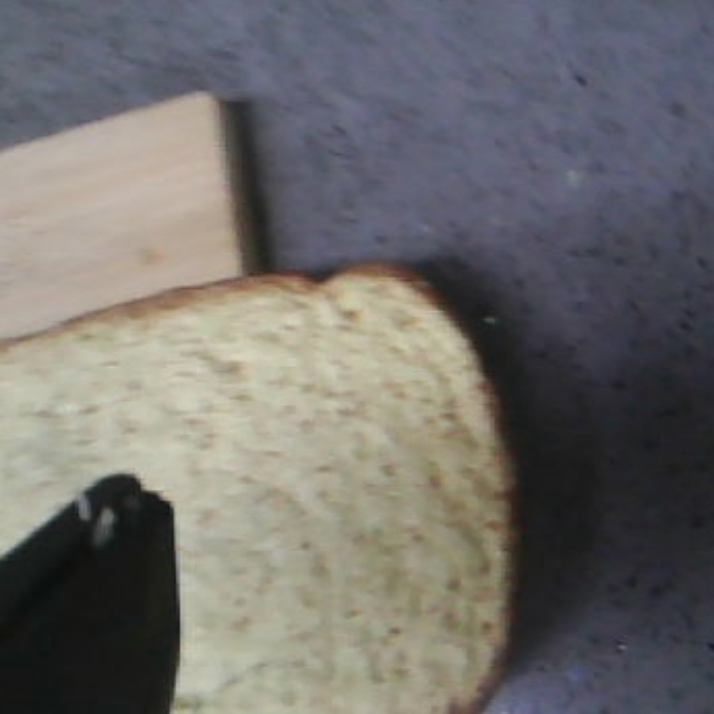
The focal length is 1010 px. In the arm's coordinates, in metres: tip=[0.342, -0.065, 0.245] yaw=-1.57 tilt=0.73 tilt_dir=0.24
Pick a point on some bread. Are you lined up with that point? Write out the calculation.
Bread: pixel (311, 421)
Where the gripper would land if it went straight down: (600, 583)
Error right in the picture: about -0.060 m
Error up in the picture: about 0.037 m
Picture right, in the arm's axes = (cos(yaw), sin(yaw)) = (cos(-1.57), sin(-1.57)) = (0.001, -1.000)
Picture up, in the arm's axes = (-sin(yaw), cos(yaw)) = (1.000, 0.001)
Move = error right * picture right + error up * picture up = -0.060 * (0.001, -1.000) + 0.037 * (1.000, 0.001) = (0.037, 0.060) m
Goal = tip + move = (0.342, -0.065) + (0.037, 0.060) = (0.379, -0.005) m
Length of the move = sqrt(0.037^2 + 0.060^2) = 0.070 m
Lined up (within 0.02 m)? 0.070 >= 0.02, so no
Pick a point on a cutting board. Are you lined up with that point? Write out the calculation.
Cutting board: pixel (21, 239)
Where the gripper would land if it went straight down: (600, 583)
Error right in the picture: about -0.145 m
Error up in the picture: about 0.094 m
Picture right, in the arm's axes = (cos(yaw), sin(yaw)) = (cos(-1.57), sin(-1.57)) = (0.001, -1.000)
Picture up, in the arm's axes = (-sin(yaw), cos(yaw)) = (1.000, 0.001)
Move = error right * picture right + error up * picture up = -0.145 * (0.001, -1.000) + 0.094 * (1.000, 0.001) = (0.094, 0.145) m
Goal = tip + move = (0.342, -0.065) + (0.094, 0.145) = (0.436, 0.080) m
Length of the move = sqrt(0.094^2 + 0.145^2) = 0.173 m
Lined up (within 0.02 m)? 0.173 >= 0.02, so no
